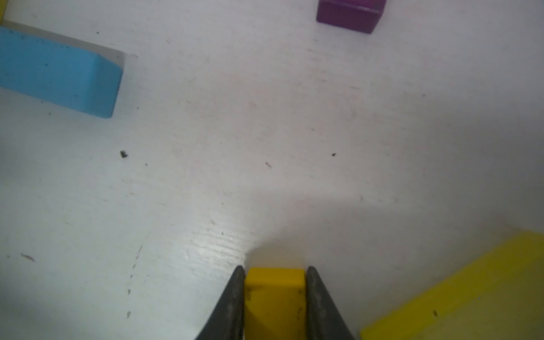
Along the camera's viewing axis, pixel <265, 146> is 9.6 cm out.
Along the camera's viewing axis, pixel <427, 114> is 9.0 cm out.
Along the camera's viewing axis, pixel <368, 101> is 9.2 cm out.
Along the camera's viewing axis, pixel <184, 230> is 10.0 cm out.
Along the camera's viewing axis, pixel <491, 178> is 8.7 cm out.
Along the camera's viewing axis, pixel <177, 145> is 9.9 cm out.
